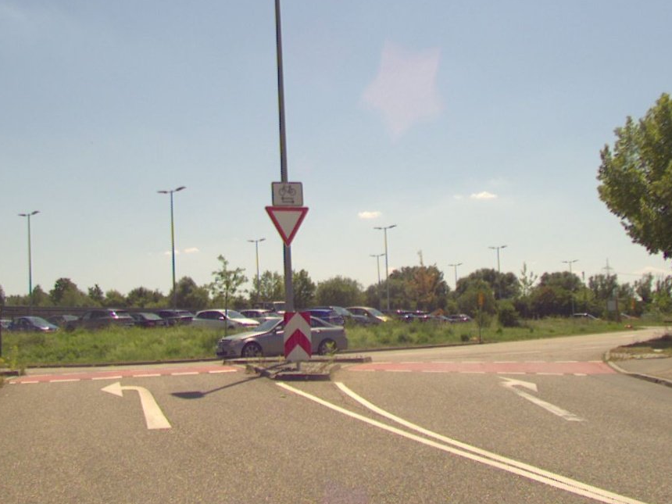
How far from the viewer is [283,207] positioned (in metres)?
14.2

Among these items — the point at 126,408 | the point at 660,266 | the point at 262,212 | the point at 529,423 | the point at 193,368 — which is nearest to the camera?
the point at 529,423

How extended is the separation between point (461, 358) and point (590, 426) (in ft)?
101

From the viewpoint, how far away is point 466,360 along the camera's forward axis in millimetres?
40597

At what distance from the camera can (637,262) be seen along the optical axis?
2352 centimetres

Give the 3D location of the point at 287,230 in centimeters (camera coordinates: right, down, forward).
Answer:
(-92, -36, 1424)

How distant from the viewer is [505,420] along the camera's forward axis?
10.9 m

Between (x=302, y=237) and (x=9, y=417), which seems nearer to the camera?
(x=9, y=417)

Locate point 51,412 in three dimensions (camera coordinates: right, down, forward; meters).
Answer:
(-4.20, 2.30, 11.16)

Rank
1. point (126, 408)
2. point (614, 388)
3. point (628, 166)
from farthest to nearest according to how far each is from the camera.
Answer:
1. point (628, 166)
2. point (614, 388)
3. point (126, 408)

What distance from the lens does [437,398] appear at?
45.5 ft

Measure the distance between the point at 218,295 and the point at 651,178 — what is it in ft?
59.0

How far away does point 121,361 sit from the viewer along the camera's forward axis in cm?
3209

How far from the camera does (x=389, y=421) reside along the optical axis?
10.2m

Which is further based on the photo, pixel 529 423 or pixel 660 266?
pixel 660 266

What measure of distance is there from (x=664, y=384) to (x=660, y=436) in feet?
26.5

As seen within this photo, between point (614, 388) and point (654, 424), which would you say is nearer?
point (654, 424)

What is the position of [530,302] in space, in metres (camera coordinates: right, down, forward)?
(13.77, 3.53, 56.78)

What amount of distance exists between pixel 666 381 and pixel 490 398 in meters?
5.66

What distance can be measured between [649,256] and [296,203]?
13183mm

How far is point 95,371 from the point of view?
99.8ft

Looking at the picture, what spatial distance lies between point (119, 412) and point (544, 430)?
574 cm

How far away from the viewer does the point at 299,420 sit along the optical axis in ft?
32.9
